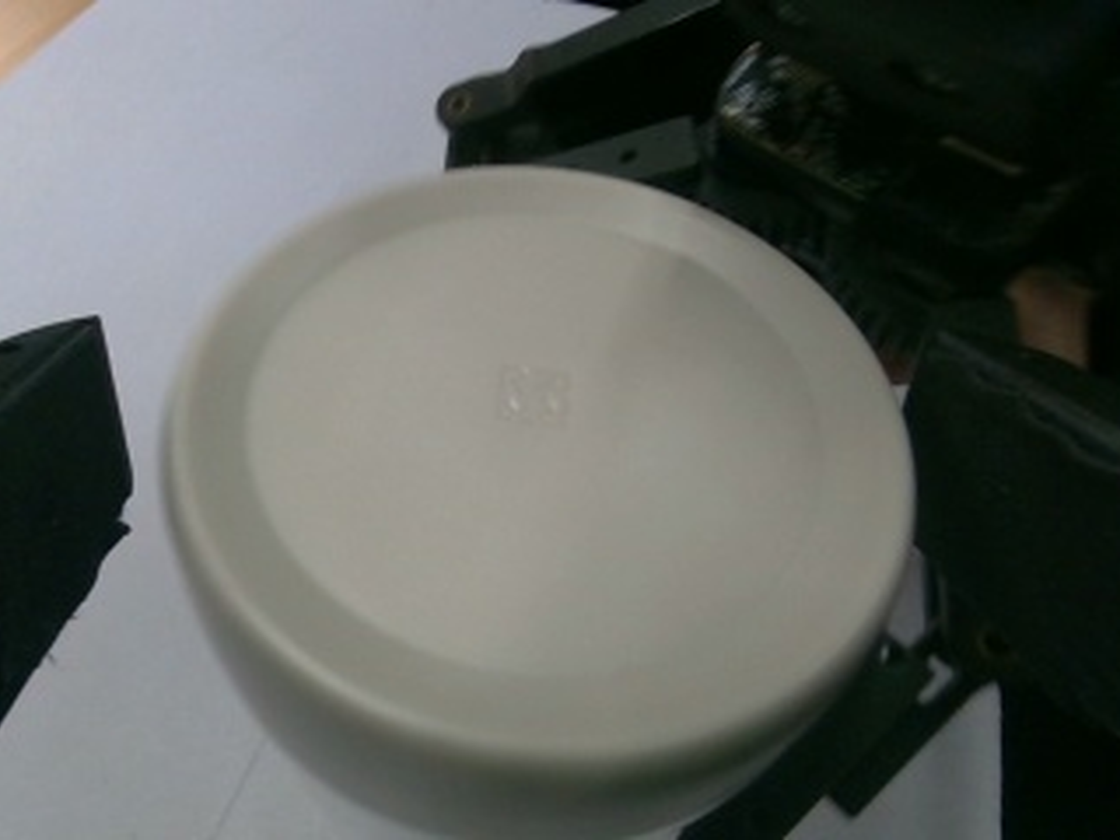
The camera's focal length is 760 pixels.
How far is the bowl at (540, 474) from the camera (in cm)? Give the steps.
Actual span ≈ 7.1 cm
Edges: (169, 504), (911, 504)
Span in pixels = 911 - 169 = 742 px
Depth = focal length · actual span / span in pixels = 760 · 7.1 / 742 = 7.3 cm
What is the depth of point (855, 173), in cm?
10.9
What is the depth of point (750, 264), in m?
0.090
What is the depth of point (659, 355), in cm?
8.4
